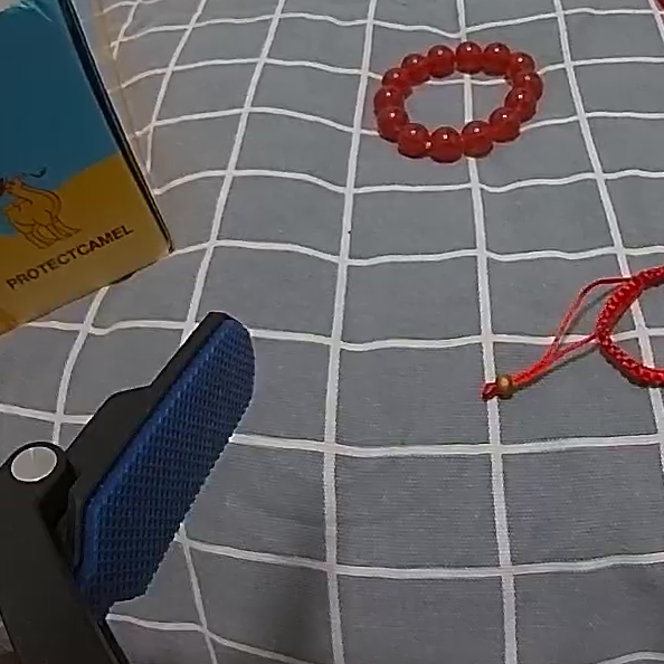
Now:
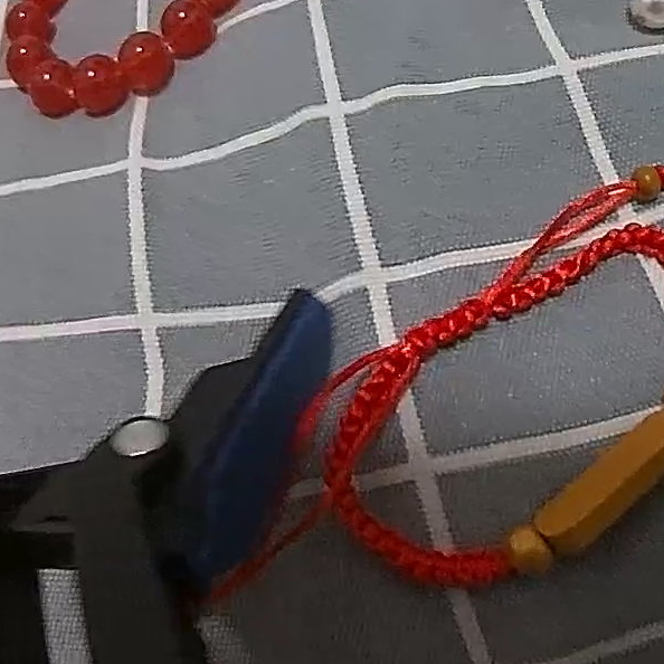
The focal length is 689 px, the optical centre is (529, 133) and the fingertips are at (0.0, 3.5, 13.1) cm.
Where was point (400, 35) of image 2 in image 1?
[633, 147]
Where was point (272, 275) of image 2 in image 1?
[560, 242]
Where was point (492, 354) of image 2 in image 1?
out of view
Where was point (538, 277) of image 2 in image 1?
out of view
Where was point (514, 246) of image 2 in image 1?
out of view
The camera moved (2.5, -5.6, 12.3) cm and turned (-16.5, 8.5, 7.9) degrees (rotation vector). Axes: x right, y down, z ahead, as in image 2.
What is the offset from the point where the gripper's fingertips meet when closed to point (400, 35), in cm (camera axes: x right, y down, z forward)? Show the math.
Same point in image 1: (633, 147)
Lens distortion: small
Corrected for the turn = (633, 147) rotated by (16.5, -8.5, -7.9) degrees = (519, -63)
Disparity in x = 519 − 400 = 119 px
Pixels from centre = 519 − 529 = -10 px
Depth = (focal length × move right − pixels from centre × move ahead) ÷ disparity = (689 × 2.5 − (-10) × 12.3) ÷ 119 = (1722.5 − (-123)) ÷ 119 = 1845.5 ÷ 119 = 15.5 cm
Right of the camera = (x − centre x) × depth ÷ focal length = (400 − 529) × 15.5 ÷ 689 = -2.9 cm
Down from the camera = (y − centre y) × depth ÷ focal length = (35 − 133) × 15.5 ÷ 689 = -2.2 cm
From the fingertips = (right, down, depth) − fingertips = (-2.9, -2.2, 15.5) − (0.0, 3.5, 13.1) = (-2.9, -5.7, 2.4) cm
Is that point where the fingertips would close? no
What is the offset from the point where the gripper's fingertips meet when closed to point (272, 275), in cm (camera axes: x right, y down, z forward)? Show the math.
Same point in image 1: (560, 242)
Lens distortion: noticeable, but triangulation still works here
Corrected for the turn = (560, 242) rotated by (16.5, -8.5, -7.9) degrees = (458, 44)
Disparity in y = 44 − 275 = -231 px
Pixels from centre = 44 − 133 = -89 px
Depth = (focal length × move down − pixels from centre × move ahead) ÷ disparity = (689 × (-5.6) − (-89) × 12.3) ÷ (-231) = (-3858.4 − (-1094.7)) ÷ (-231) = -2763.7 ÷ (-231) = 12.0 cm
Right of the camera ≈ -4.8 cm
Down from the camera ≈ 2.7 cm
From the fingertips = (right, down, depth) − fingertips = (-4.8, 2.7, 12.0) − (0.0, 3.5, 13.1) = (-4.8, -0.8, -1.1) cm
Is that point where the fingertips would close? maybe
